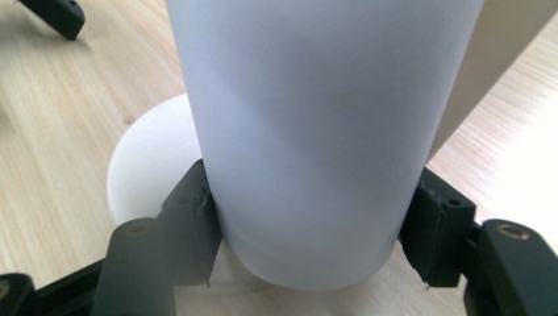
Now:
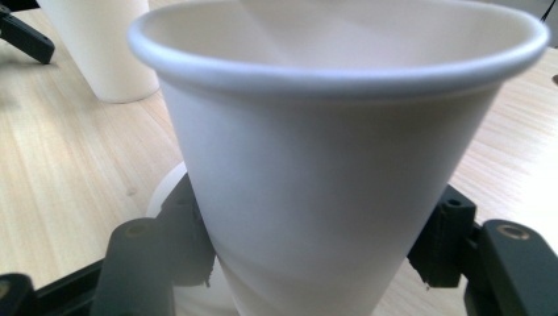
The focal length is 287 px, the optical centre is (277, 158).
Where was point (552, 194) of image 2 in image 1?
[556, 148]
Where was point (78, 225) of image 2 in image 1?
[73, 150]
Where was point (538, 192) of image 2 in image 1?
[544, 146]
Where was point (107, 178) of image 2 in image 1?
[101, 104]
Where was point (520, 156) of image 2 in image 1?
[529, 111]
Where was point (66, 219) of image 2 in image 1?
[59, 143]
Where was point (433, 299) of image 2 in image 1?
hidden
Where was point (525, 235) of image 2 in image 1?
on the gripper
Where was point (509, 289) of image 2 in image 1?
on the gripper
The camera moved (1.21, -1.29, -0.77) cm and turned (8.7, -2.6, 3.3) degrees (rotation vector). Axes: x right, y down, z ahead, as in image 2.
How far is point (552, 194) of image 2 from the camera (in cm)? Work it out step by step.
Same point in image 1: (556, 148)
Lens distortion: small
Corrected for the turn = (556, 148) rotated by (-8.7, 2.6, -3.3) degrees = (583, 175)
Disparity in x = 583 - 552 = 31 px
Pixels from centre = 583 - 277 = 306 px
Depth = (focal length * move right - pixels from centre * move ahead) / disparity = (287 * 1.21 - 306 * (-0.77)) / 31 = (347.27 - (-235.62)) / 31 = 582.89 / 31 = 18.8 cm
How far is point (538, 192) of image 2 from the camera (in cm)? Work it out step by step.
Same point in image 1: (544, 146)
Lens distortion: small
Corrected for the turn = (544, 146) rotated by (-8.7, 2.6, -3.3) degrees = (570, 174)
Disparity in x = 570 - 538 = 32 px
Pixels from centre = 570 - 277 = 293 px
Depth = (focal length * move right - pixels from centre * move ahead) / disparity = (287 * 1.21 - 293 * (-0.77)) / 32 = (347.27 - (-225.61)) / 32 = 572.88 / 32 = 17.9 cm
